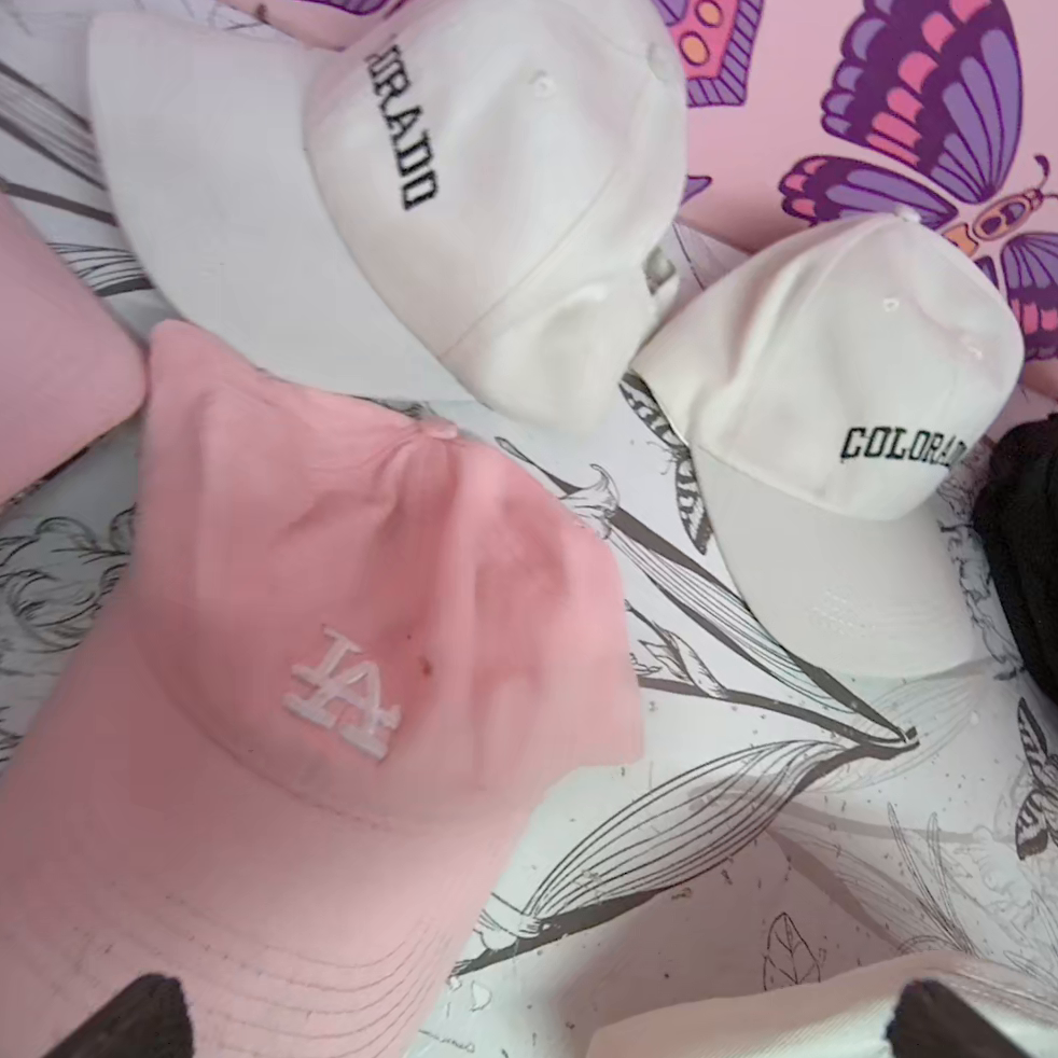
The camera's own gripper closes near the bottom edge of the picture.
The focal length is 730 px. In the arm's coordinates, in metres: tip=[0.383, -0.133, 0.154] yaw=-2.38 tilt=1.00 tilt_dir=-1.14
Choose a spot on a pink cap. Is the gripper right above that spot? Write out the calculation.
Pink cap: pixel (351, 669)
Where the gripper would land: (347, 1003)
Gap right in the picture ≈ -0.012 m
Gap up in the picture ≈ 0.077 m
Picture right, in the arm's axes = (cos(yaw), sin(yaw)) = (cos(-2.38), sin(-2.38)) = (-0.724, -0.690)
Picture up, in the arm's axes = (-sin(yaw), cos(yaw)) = (0.690, -0.724)
Move = gap right * picture right + gap up * picture up = -0.012 * (-0.724, -0.690) + 0.077 * (0.690, -0.724) = (0.062, -0.047) m
Goal = tip + move = (0.383, -0.133) + (0.062, -0.047) = (0.445, -0.180) m
Length of the move = sqrt(0.062^2 + (-0.047)^2) = 0.078 m
Lined up (within 0.02 m)? 0.078 >= 0.02, so no
